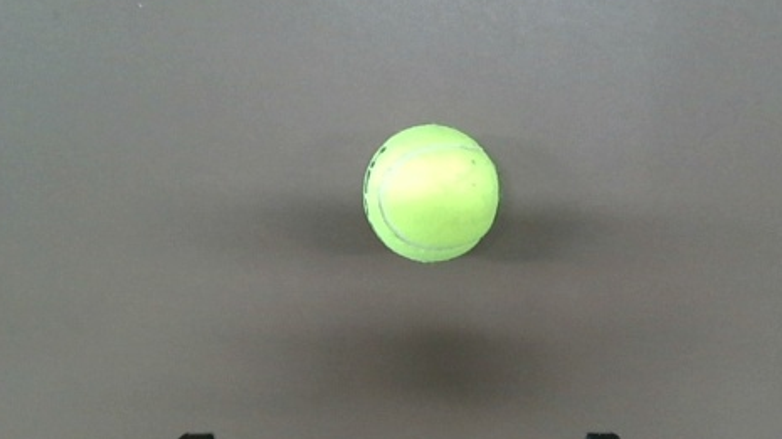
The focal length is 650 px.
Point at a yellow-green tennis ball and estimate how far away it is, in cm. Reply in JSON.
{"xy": [431, 189], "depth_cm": 30.1}
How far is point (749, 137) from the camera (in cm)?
33.8
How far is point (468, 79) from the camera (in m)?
0.339
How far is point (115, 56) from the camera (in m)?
0.344
